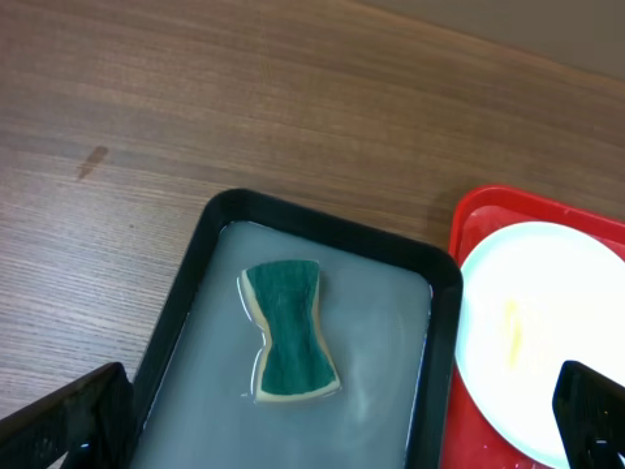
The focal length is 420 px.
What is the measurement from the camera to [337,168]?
14.35 inches

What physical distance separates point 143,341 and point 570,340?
0.322 m

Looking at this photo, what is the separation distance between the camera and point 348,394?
0.955 ft

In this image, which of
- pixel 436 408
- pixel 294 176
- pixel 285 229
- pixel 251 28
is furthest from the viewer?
pixel 251 28

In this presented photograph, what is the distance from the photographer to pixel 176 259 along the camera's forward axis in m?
0.318

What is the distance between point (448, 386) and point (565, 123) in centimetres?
31.5

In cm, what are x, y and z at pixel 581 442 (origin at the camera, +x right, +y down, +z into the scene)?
(5.5, 4.2, 8.1)

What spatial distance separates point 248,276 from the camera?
293 millimetres

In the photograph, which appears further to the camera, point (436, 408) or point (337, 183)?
point (337, 183)

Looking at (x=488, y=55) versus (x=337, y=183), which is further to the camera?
(x=488, y=55)

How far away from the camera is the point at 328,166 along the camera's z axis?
0.364 metres

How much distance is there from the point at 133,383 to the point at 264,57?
0.301 metres

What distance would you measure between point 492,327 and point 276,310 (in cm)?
16.9

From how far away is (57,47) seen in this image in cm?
37.9

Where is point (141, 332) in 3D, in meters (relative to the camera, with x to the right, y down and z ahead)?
(-0.116, 0.067, 0.296)

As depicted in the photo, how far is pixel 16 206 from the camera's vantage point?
0.321 meters

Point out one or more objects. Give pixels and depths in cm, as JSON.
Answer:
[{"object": "green sponge", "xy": [288, 331], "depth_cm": 27.7}]

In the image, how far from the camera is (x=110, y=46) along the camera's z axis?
1.267 feet
